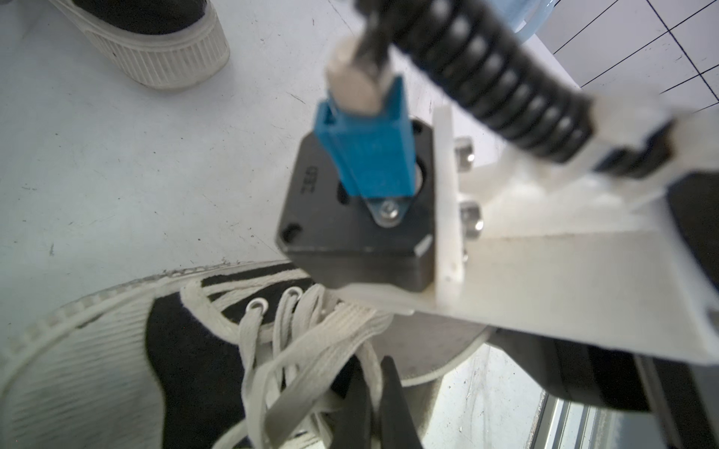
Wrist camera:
Say the depth of point (76, 84).
A. 169 mm B. 110 mm
-> A
Say the depth of point (100, 162).
A. 76 mm B. 166 mm C. 361 mm
-> B
Say the depth of point (605, 421).
A. 280 mm B. 465 mm
-> A
Say the depth of point (573, 27).
A. 277 mm B. 398 mm
-> B
Say the depth of point (151, 183).
A. 87 mm B. 174 mm
-> B
